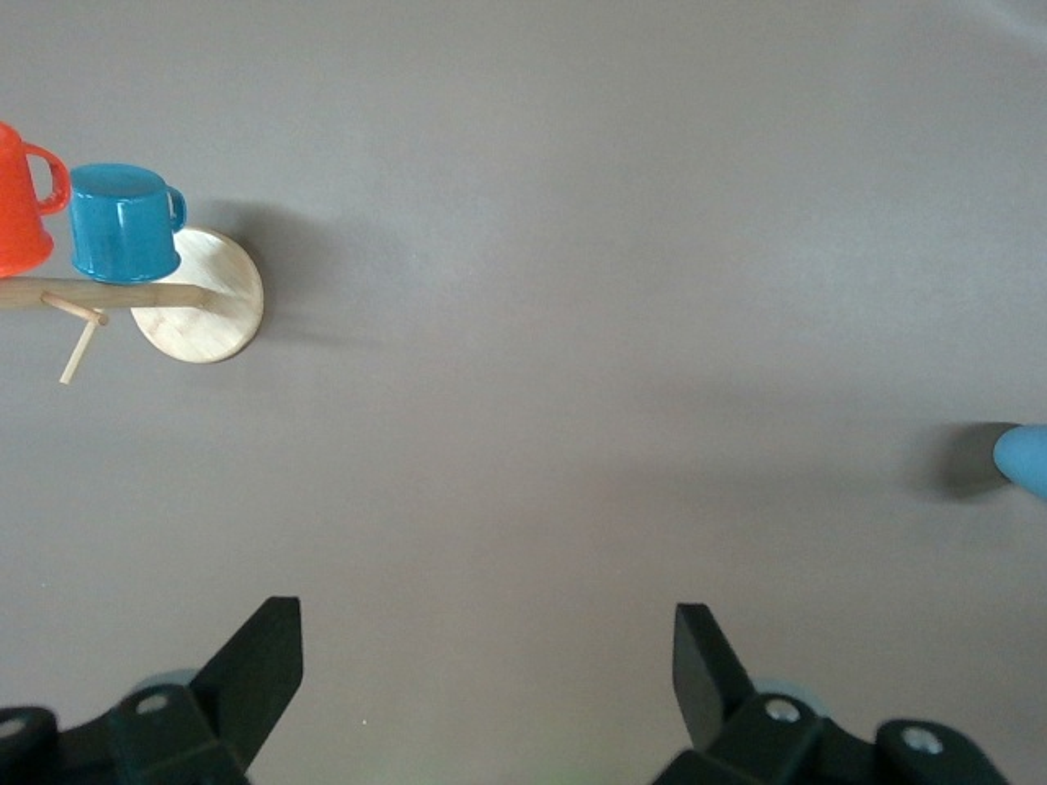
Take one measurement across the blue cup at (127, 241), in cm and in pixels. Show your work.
Physical size ~ 8.8 cm
Opposite edges: (127, 165), (127, 283)
Size in the image = 283 - 165 = 118 px
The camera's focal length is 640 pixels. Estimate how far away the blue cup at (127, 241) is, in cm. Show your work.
Depth = focal length * physical size / size in the image = 640 * 8.8 / 118 = 47.7 cm
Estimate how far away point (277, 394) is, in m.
0.634
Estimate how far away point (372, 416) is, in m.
0.634
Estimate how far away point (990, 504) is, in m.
0.630
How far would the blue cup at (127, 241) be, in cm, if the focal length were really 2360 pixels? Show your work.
Depth = focal length * physical size / size in the image = 2360 * 8.8 / 118 = 176.0 cm
